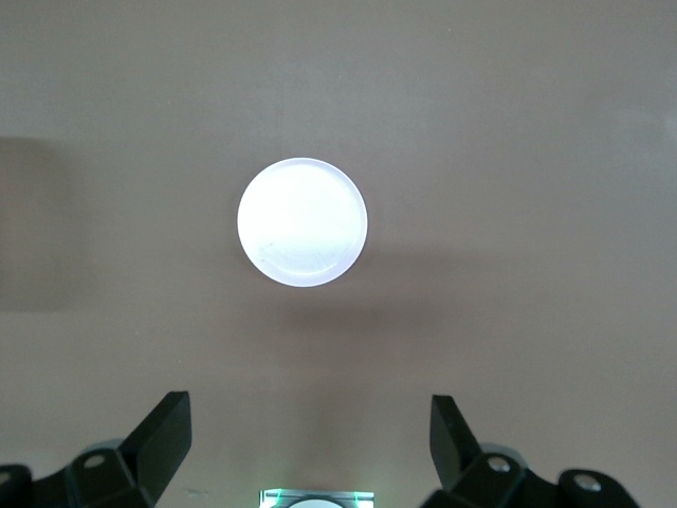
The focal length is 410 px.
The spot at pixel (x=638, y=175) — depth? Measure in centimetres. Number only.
58.9
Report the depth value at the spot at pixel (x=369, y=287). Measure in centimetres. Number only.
62.1
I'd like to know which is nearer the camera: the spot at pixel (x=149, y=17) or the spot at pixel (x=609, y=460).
spot at pixel (x=149, y=17)
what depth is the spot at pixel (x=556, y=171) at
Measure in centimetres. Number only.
58.8
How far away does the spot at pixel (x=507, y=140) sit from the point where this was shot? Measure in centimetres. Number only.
57.8
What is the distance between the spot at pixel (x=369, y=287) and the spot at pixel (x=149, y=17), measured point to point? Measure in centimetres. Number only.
48.0
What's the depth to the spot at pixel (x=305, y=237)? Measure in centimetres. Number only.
60.0
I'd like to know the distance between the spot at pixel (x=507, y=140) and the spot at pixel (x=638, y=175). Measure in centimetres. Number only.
20.2
